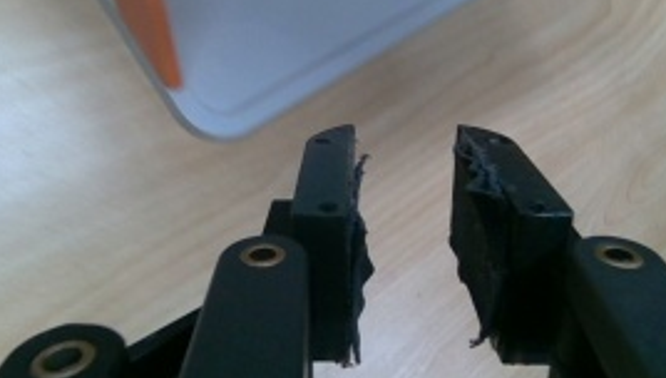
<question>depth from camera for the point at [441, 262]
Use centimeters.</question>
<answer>28.4 cm.</answer>
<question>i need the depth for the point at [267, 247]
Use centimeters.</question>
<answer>7.6 cm.</answer>
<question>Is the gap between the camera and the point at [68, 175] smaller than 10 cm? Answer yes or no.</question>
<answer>No.</answer>
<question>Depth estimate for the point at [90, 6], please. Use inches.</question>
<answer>8.7 in.</answer>
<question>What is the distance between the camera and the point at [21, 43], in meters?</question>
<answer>0.210 m.</answer>
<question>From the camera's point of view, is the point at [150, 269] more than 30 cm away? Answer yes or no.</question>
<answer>No.</answer>
